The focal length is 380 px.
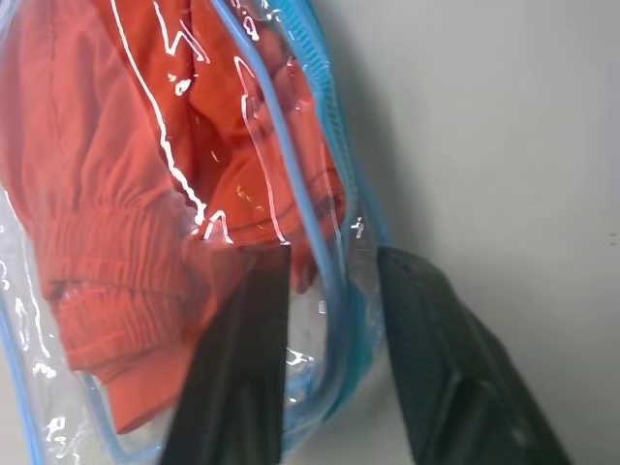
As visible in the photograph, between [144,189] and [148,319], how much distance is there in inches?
1.62

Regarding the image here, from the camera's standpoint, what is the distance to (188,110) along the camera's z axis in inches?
4.70

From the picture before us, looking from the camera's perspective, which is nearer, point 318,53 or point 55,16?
point 318,53

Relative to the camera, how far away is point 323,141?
9.9 centimetres

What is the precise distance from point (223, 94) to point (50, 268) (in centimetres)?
8.6

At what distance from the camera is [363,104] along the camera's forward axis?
0.115 m

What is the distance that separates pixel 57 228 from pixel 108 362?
0.050m

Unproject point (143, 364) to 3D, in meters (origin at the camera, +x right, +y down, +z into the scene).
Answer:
(-0.054, 0.043, 0.123)

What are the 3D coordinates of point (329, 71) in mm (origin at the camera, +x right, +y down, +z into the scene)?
(5, -43, 100)

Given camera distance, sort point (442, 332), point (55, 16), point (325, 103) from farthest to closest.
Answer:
point (55, 16) > point (325, 103) > point (442, 332)

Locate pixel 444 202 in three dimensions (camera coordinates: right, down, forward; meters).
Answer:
(0.037, -0.008, 0.105)

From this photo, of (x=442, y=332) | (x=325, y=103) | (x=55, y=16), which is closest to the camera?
(x=442, y=332)

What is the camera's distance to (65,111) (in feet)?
0.437

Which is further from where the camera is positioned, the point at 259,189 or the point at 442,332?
the point at 259,189

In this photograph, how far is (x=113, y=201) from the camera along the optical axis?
0.122 metres

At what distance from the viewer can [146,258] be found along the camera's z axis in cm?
11.9

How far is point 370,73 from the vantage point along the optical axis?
114 mm

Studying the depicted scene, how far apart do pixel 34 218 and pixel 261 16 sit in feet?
0.369

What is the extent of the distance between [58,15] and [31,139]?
4.6 centimetres

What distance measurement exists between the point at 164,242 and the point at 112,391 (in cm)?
5.6

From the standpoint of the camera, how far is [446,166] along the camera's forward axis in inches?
4.10

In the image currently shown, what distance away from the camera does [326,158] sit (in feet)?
0.321

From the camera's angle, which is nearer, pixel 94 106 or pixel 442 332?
pixel 442 332
